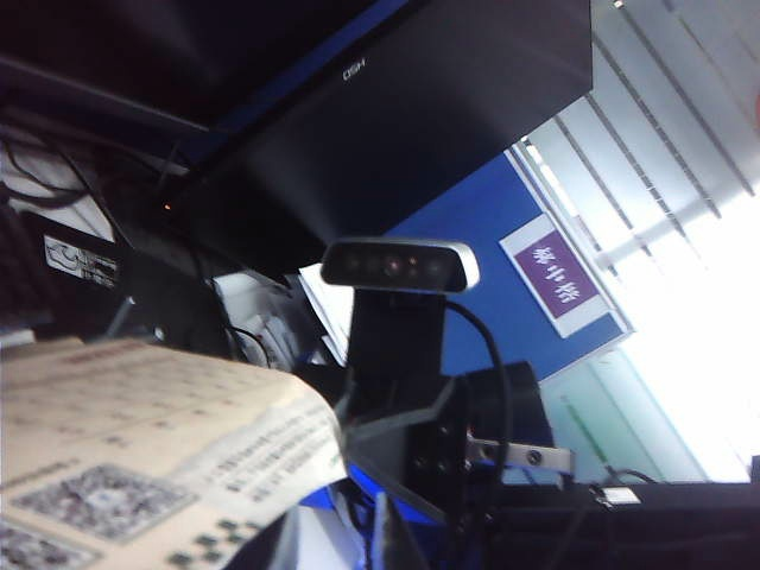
Verify: TCP axis passes within 20 millimeters of the webcam. (yes/no) no
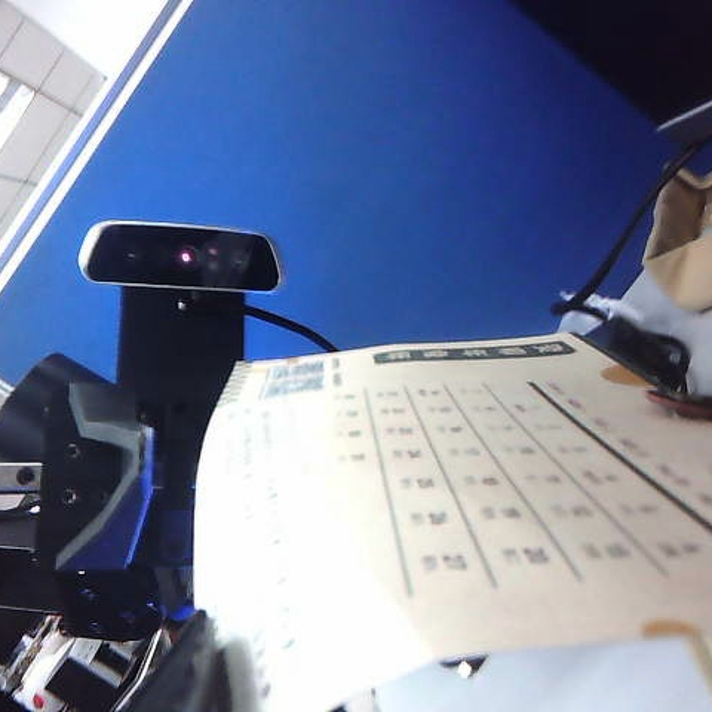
Verify: TCP axis passes within 27 millimeters of the webcam. (yes/no) no
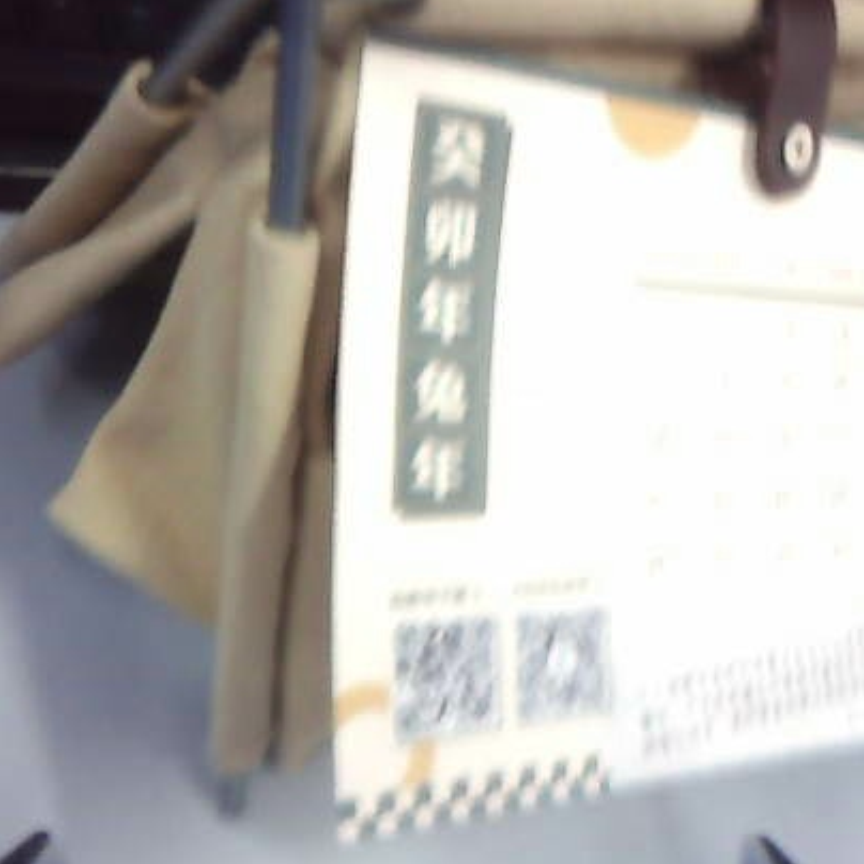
Verify: TCP axis passes within 30 millimeters of the calendar. (yes/no) no
